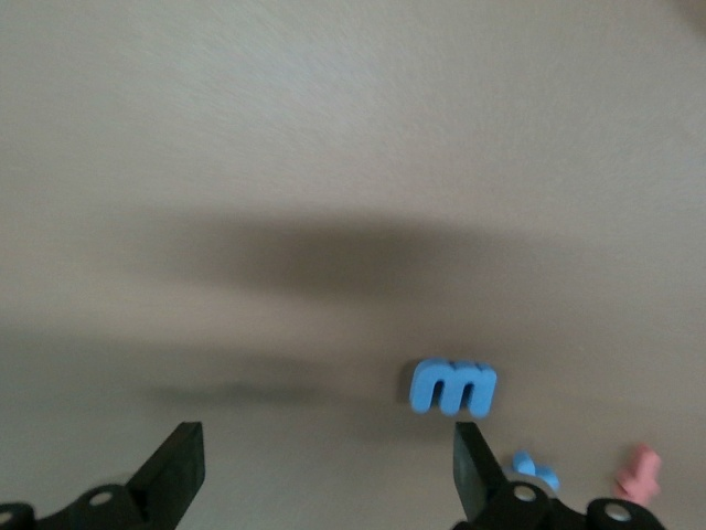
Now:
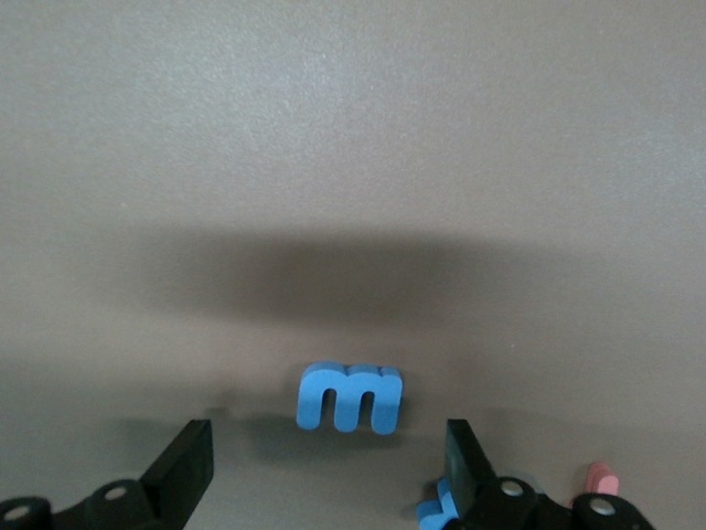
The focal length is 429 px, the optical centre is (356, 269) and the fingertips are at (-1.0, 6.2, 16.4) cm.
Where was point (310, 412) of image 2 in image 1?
[423, 399]
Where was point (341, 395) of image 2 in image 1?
[449, 385]
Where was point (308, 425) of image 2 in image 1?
[420, 409]
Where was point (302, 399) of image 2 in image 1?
[418, 389]
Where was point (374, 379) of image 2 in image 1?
[475, 373]
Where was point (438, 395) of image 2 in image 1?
[522, 386]
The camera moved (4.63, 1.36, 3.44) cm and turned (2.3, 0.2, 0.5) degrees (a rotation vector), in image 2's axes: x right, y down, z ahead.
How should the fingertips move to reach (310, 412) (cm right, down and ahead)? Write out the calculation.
Same point in image 1: (423, 399)
Lens distortion: small
With the camera's turn undone = (423, 399) rotated by (-2.3, -0.2, -0.5) degrees = (424, 417)
Shift in x = 424 − 310 = 114 px
Pixels from centre = 424 − 356 = 68 px
Depth = (focal length × move right − pixels from centre × move ahead) ÷ shift = (429 × 4.63 − 68 × 3.44) ÷ 114 = (1986.27 − 233.92) ÷ 114 = 1752.35 ÷ 114 = 15.4 cm
Right of the camera = (x − centre x) × depth ÷ focal length = (310 − 356) × 15.4 ÷ 429 = -1.7 cm
Down from the camera = (y − centre y) × depth ÷ focal length = (412 − 269) × 15.4 ÷ 429 = 5.1 cm
From the fingertips = (right, down, depth) − fingertips = (-1.7, 5.1, 15.4) − (-1.0, 6.2, 16.4) = (-0.7, -1.1, -1.0) cm
Between the fingers? maybe
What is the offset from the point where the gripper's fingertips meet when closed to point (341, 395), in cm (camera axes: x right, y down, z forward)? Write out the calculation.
Same point in image 1: (449, 385)
Lens distortion: small
With the camera's turn undone = (449, 385) rotated by (-2.3, -0.2, -0.5) degrees = (450, 403)
Shift in x = 450 − 341 = 109 px
Pixels from centre = 450 − 356 = 94 px
Depth = (focal length × move right − pixels from centre × move ahead) ÷ shift = (429 × 4.63 − 94 × 3.44) ÷ 109 = (1986.27 − 323.36) ÷ 109 = 1662.91 ÷ 109 = 15.3 cm
Right of the camera = (x − centre x) × depth ÷ focal length = (341 − 356) × 15.3 ÷ 429 = -0.5 cm
Down from the camera = (y − centre y) × depth ÷ focal length = (395 − 269) × 15.3 ÷ 429 = 4.5 cm
From the fingertips = (right, down, depth) − fingertips = (-0.5, 4.5, 15.3) − (-1.0, 6.2, 16.4) = (0.5, -1.7, -1.1) cm
Between the fingers? no
